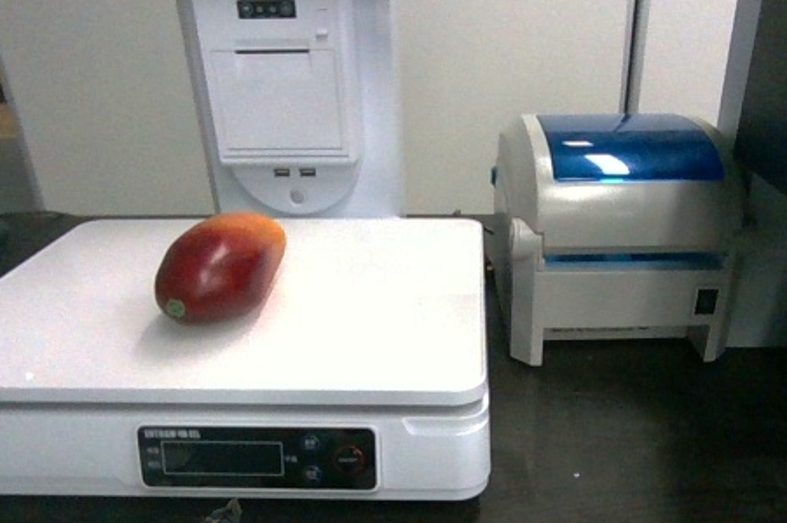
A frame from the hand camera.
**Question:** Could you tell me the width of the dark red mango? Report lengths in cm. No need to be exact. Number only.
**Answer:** 7

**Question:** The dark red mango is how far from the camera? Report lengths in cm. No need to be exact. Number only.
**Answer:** 41

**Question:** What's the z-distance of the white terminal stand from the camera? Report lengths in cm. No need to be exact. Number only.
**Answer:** 60

